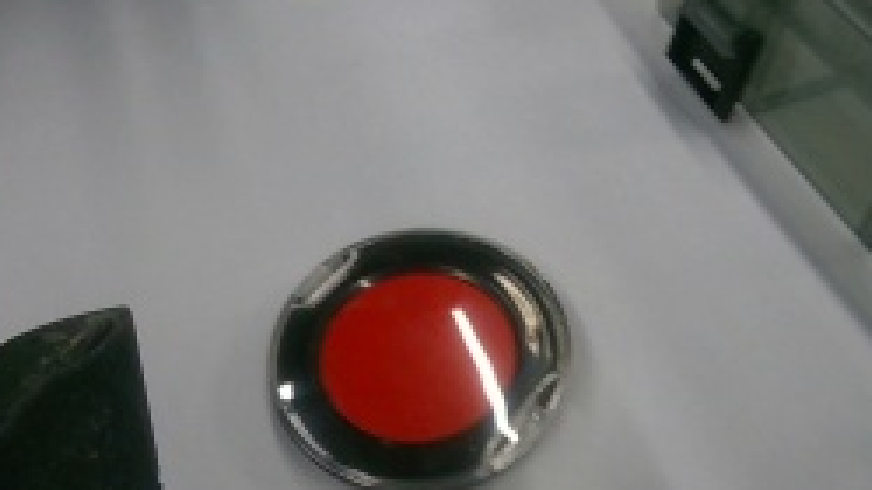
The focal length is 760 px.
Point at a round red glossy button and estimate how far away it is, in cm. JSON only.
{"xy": [418, 355], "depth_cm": 15.8}
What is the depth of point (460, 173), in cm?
19.2
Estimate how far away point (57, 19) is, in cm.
23.3
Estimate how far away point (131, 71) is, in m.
0.22
